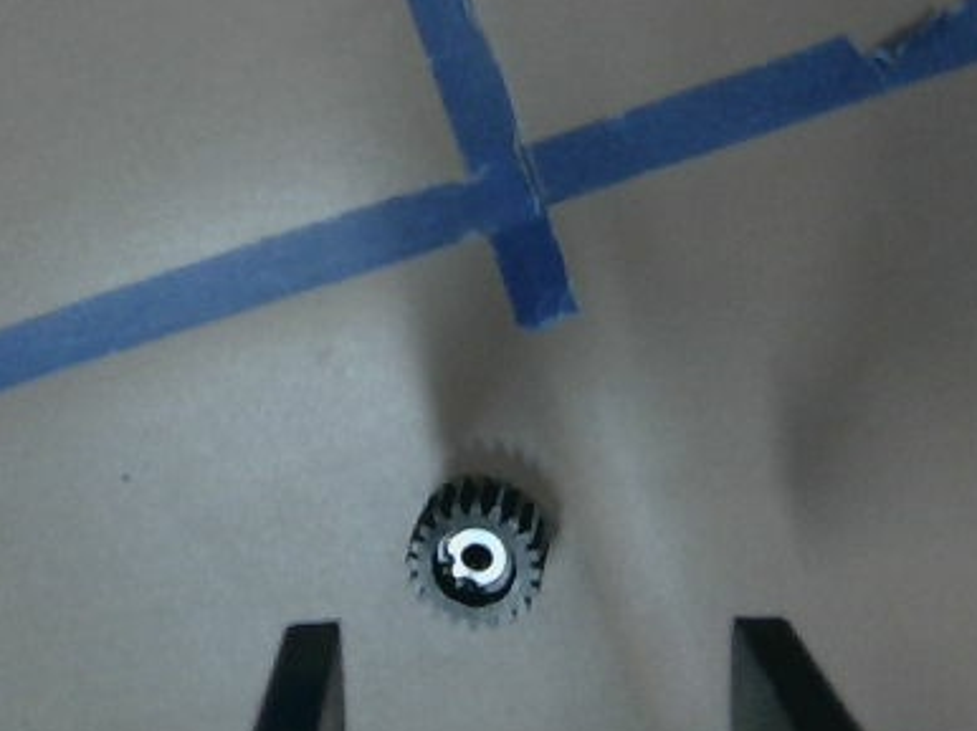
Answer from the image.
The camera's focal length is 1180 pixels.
How much jaw opening does the bearing gear at [479, 545] require (centimeters)? Return JSON.
Answer:
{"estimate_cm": 2.2}
depth from camera for the bearing gear at [479, 545]
Measure in centimeters. Return JSON.
Answer:
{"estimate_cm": 18.9}
